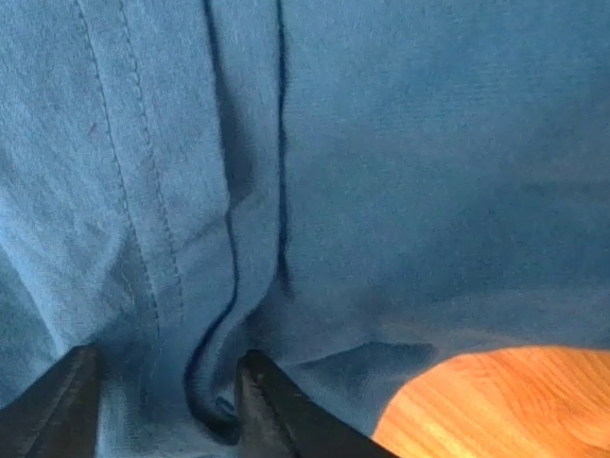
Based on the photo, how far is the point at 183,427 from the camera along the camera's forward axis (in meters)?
0.140

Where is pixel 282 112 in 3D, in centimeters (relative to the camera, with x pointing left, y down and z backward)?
(0.5, -2.1, -12.7)

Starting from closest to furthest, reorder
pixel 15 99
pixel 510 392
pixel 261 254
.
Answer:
pixel 15 99 < pixel 261 254 < pixel 510 392

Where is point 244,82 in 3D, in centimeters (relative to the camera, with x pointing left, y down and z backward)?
(1.1, -2.5, -12.2)

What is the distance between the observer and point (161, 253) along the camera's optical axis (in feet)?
0.409

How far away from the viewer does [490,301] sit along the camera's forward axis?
0.477 ft

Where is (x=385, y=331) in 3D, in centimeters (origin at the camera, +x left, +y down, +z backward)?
(-1.6, 2.1, -14.7)

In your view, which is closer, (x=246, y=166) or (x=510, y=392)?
(x=246, y=166)

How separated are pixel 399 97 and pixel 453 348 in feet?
0.190

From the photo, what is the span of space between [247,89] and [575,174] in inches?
2.43

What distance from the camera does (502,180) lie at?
0.446ft

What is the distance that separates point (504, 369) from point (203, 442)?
0.243 feet

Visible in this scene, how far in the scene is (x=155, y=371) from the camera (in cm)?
13.5

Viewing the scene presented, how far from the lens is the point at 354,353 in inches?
5.95

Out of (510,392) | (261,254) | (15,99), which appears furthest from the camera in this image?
(510,392)

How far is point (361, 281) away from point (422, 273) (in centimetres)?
1.2

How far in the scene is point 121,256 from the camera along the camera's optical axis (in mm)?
123

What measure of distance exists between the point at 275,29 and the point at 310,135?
0.020 m

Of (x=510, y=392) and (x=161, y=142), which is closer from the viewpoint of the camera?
(x=161, y=142)

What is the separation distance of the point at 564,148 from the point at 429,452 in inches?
3.57

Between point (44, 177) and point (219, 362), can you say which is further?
point (219, 362)

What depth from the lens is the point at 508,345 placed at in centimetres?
15.7

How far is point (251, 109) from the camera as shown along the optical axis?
4.89 inches
